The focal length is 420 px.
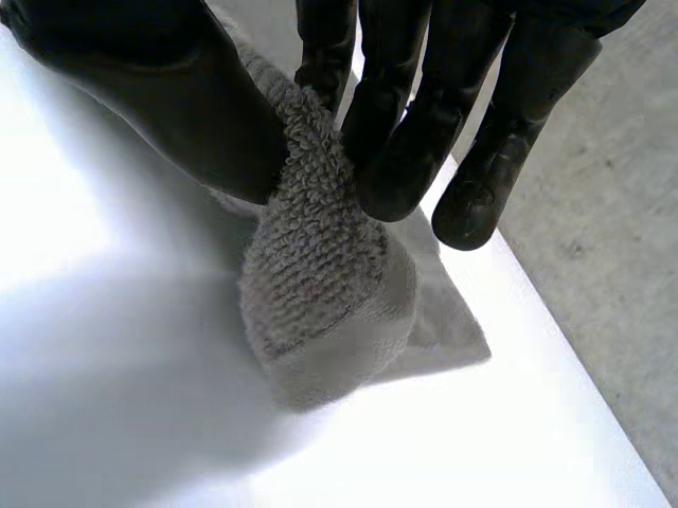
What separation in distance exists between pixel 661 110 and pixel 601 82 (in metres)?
0.083

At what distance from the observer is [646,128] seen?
1.718ft

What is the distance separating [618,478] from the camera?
16.95 inches

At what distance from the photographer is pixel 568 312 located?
573 mm

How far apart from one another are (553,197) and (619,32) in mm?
228

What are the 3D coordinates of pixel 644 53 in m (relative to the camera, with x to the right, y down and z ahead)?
(0.395, -0.252, 0.528)

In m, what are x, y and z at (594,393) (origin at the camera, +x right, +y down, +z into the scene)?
(0.334, 0.184, 0.533)

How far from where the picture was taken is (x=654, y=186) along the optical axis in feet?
1.695

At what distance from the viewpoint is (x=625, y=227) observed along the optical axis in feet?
1.751

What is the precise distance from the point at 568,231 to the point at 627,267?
84 millimetres

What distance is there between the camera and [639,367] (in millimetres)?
519

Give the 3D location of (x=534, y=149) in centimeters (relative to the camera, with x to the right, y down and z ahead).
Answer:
(29.3, -14.8, 61.0)

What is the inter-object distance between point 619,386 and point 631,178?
0.269m

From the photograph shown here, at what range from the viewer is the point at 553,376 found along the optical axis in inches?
18.74

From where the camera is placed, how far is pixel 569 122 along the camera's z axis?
581 millimetres

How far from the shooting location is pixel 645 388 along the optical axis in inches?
20.24

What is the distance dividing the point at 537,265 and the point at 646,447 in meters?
0.257

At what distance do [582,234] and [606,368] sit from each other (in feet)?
0.590
